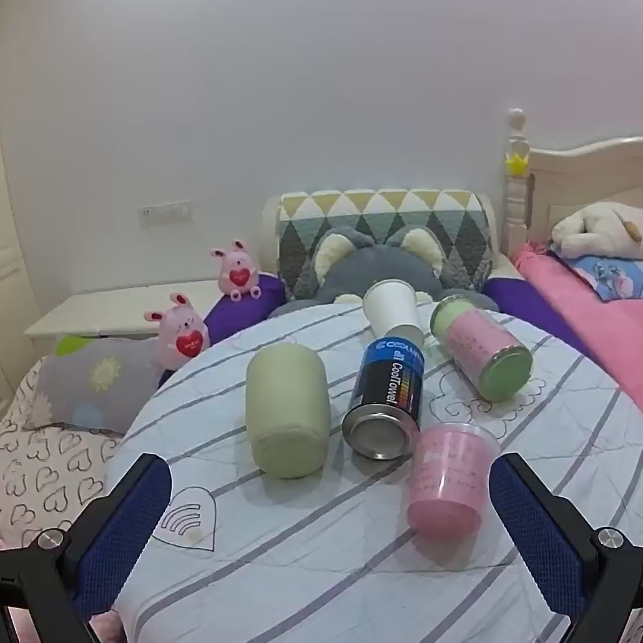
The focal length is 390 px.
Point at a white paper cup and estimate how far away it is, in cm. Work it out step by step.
Pixel: (391, 310)
Endpoints: (368, 321), (417, 310)
Size in pixels = √((417 − 368)² + (321 − 310)²) = 50 px
Actual size ≈ 6.0 cm
Depth = focal length × actual size / size in pixels = 390 × 6.0 / 50 = 46.8 cm
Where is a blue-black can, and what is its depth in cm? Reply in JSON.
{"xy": [386, 404], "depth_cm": 29.1}
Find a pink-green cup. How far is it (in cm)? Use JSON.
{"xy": [483, 348], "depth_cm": 35.5}
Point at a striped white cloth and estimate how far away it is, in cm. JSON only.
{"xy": [336, 591], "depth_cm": 21.2}
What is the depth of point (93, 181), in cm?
127.8
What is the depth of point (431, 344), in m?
0.473
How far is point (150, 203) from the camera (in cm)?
132.2
